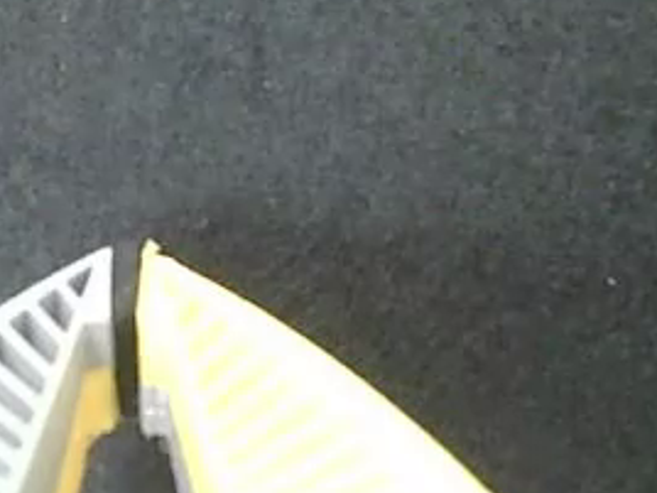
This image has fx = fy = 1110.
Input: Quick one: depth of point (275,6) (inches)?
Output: Somewhere near 5 in.
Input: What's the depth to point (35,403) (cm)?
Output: Its depth is about 10 cm.
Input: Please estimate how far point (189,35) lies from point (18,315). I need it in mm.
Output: Somewhere around 41 mm.
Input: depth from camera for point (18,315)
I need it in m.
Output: Its depth is about 0.11 m.
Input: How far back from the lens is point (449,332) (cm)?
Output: Depth: 13 cm.
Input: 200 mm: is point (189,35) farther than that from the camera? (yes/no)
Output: No.
